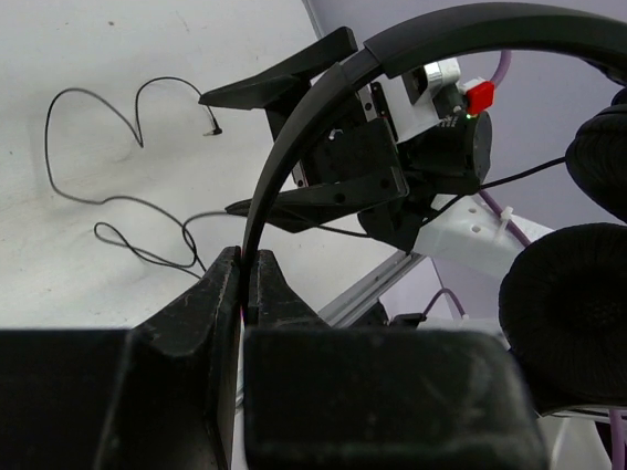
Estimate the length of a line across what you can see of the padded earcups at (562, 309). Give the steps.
Real span ~ 6.1 cm
Endpoints: (562, 229), (562, 393)
Span in pixels = 393 - 229 = 164 px
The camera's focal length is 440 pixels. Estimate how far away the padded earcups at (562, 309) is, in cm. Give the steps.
Depth = focal length * real span / span in pixels = 440 * 6.1 / 164 = 16.4 cm
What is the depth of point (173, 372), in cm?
4.6
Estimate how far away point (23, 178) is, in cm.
45.7
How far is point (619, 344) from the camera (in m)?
0.15
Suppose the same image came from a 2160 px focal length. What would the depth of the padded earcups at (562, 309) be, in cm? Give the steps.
Depth = focal length * real span / span in pixels = 2160 * 6.1 / 164 = 80.3 cm
